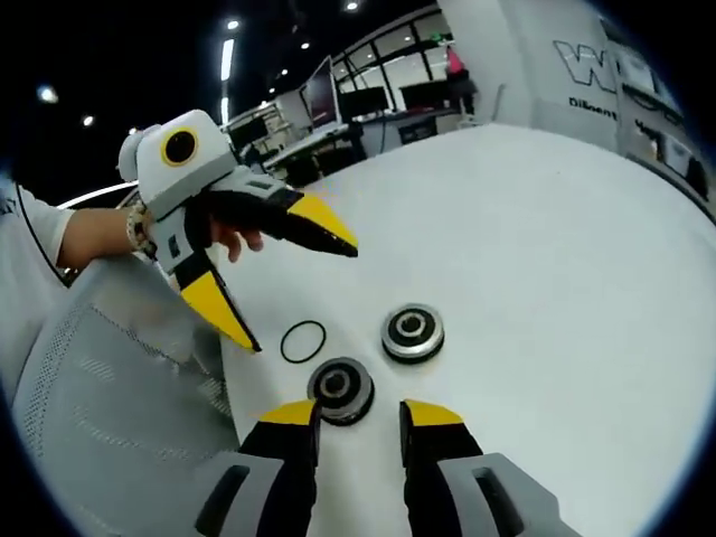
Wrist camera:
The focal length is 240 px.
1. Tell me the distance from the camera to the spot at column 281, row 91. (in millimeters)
3564 mm
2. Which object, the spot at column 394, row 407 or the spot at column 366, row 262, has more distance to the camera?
the spot at column 366, row 262
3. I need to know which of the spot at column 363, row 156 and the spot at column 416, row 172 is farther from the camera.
the spot at column 363, row 156
